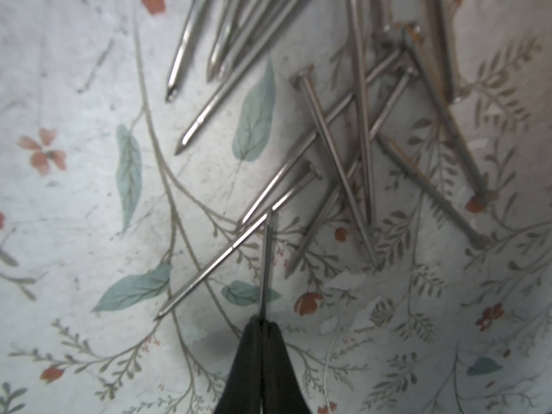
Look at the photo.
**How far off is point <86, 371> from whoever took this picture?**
About 8.8 cm

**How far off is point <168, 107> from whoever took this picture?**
About 6.0 cm

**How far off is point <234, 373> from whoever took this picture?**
About 6.7 cm

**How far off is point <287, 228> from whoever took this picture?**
About 8.4 cm

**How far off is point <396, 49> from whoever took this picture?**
About 6.9 cm

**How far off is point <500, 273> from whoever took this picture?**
About 12.7 cm

